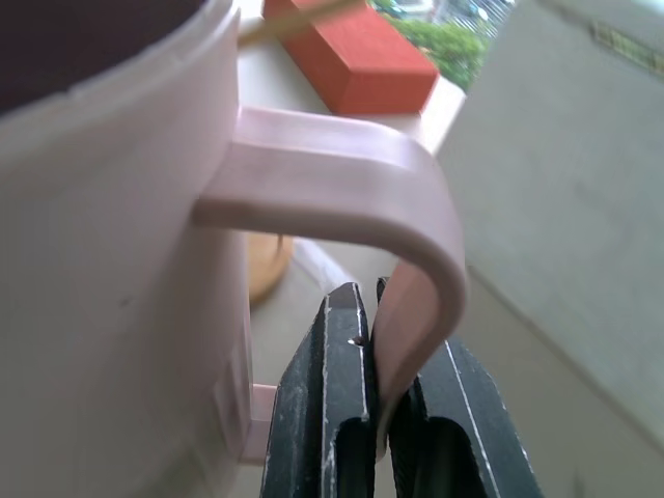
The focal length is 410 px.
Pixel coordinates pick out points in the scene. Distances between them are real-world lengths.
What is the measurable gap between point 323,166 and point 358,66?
333 millimetres

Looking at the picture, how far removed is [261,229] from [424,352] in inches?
1.14

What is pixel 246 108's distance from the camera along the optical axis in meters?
0.067

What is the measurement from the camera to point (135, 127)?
0.051m

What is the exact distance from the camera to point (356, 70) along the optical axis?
351 mm

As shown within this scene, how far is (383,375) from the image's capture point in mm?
65

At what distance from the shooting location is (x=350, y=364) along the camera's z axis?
0.065 metres

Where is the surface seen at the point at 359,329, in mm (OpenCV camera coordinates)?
(6, 14, 72)

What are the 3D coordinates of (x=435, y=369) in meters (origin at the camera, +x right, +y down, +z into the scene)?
(0.017, 0.019, 0.065)

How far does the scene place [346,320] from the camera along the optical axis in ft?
0.246

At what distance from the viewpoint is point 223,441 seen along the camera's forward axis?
3.52 inches

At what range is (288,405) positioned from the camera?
2.44 inches

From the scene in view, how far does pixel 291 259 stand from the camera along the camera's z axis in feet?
0.818

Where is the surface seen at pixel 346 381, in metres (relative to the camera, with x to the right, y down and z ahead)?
(0.003, 0.020, 0.062)

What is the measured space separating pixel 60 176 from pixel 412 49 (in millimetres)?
425

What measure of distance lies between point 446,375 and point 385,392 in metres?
0.010
